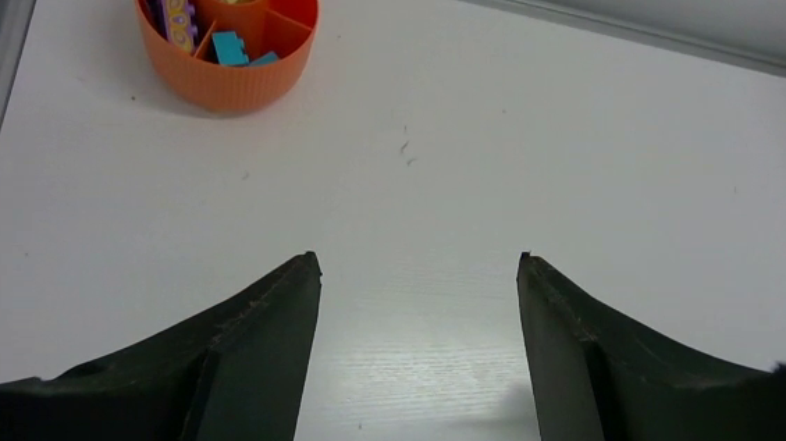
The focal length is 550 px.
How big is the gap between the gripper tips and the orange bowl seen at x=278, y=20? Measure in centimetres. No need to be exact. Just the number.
39

